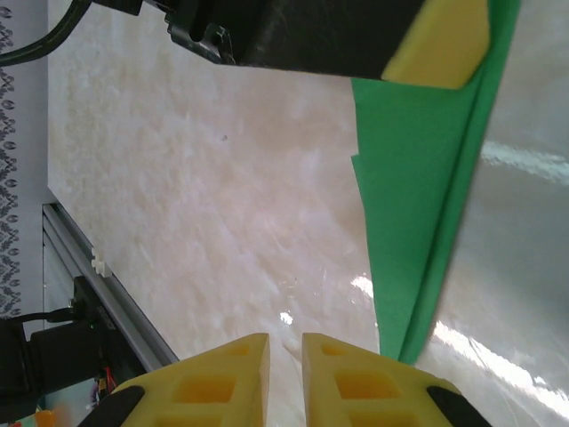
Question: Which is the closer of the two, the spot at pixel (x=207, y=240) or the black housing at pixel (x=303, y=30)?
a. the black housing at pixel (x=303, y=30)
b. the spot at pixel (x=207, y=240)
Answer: a

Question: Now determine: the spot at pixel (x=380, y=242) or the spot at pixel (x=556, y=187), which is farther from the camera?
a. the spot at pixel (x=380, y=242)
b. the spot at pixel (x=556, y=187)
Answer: a

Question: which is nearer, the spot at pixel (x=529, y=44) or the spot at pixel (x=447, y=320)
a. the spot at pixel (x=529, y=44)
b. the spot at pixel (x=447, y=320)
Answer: a

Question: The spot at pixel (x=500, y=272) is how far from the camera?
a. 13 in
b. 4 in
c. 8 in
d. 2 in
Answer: b

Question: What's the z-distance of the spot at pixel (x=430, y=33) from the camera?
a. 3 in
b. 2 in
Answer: a

